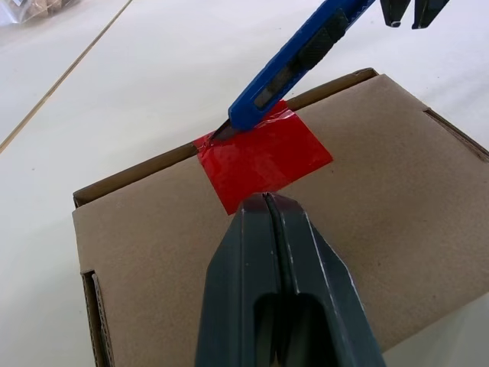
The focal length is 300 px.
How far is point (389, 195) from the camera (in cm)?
10.5
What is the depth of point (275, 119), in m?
0.131
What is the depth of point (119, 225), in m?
0.107
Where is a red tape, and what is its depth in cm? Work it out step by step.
Position in the image: (263, 158)
Edges: (209, 179), (308, 128)
Span in pixels = √((308 − 209)² + (179 − 128)²) = 111 px
Physical span ≈ 4.7 cm
Depth = focal length × physical span / span in pixels = 300 × 4.7 / 111 = 12.7 cm
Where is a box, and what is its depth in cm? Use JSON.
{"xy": [399, 202], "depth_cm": 10.3}
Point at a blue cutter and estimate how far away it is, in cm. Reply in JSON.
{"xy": [326, 26], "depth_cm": 11.0}
